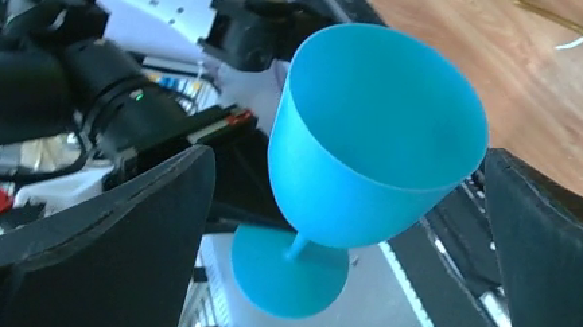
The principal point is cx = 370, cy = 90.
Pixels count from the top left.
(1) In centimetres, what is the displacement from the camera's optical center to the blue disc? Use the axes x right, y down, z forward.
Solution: (-4.7, 11.7, 30.9)
